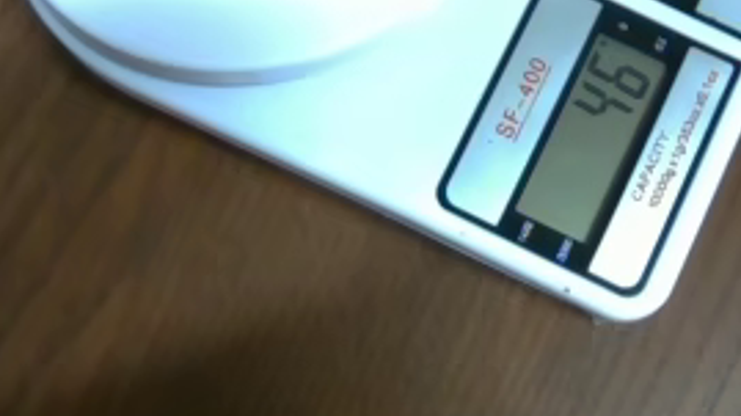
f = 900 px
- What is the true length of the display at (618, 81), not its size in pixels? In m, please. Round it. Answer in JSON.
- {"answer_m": 0.05}
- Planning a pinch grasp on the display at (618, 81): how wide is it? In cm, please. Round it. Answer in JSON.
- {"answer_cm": 2}
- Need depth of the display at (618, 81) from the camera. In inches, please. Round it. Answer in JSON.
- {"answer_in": 9}
